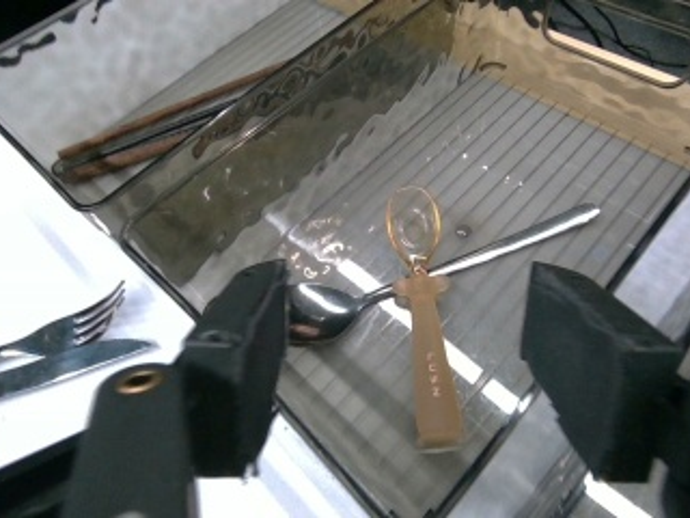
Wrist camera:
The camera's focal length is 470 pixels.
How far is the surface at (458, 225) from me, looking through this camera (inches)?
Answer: Approximately 10.0 inches.
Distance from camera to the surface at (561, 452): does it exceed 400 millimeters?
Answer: No.
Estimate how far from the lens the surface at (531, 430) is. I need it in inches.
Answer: Maybe 7.7 inches.
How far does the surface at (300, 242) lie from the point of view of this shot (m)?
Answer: Its depth is about 0.264 meters.
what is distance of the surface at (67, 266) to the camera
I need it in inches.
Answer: Roughly 11.0 inches from the viewpoint.
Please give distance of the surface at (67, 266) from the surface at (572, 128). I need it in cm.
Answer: About 31.1 centimeters.
